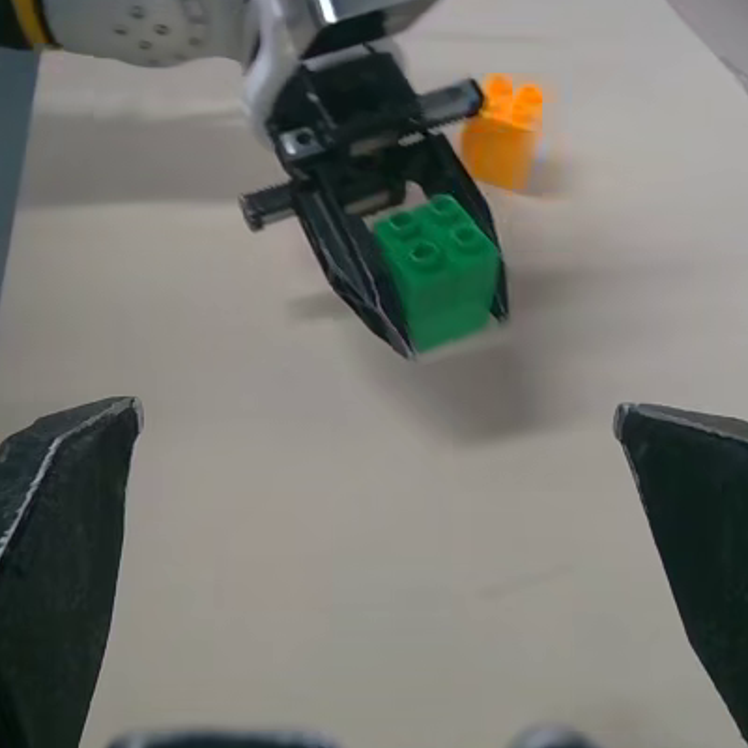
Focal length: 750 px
[request] So how far away from us is the green cube at (442,258) in this picture? Give it in cm.
[reply] 24.7
[request] How much is the width of the green cube at (442,258)? Give it in cm.
[reply] 3.6
[request] How far away from the viewer does the orange-yellow cube at (502,135) sit? Give it in cm.
[reply] 32.9
